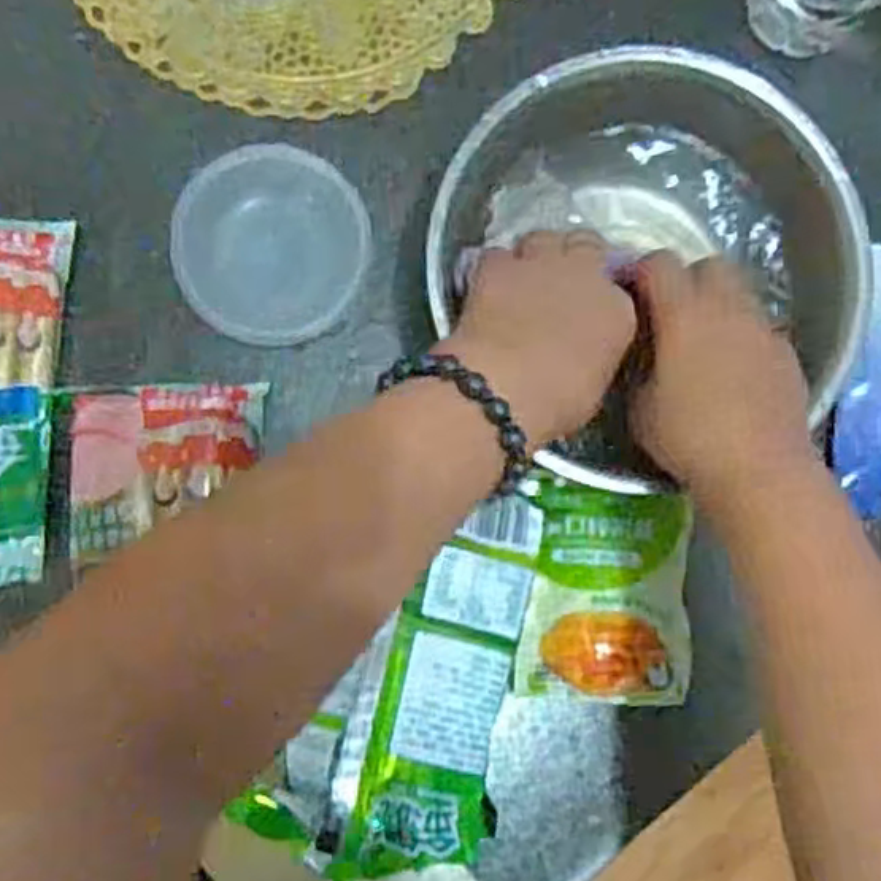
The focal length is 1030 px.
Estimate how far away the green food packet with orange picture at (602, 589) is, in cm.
54.6
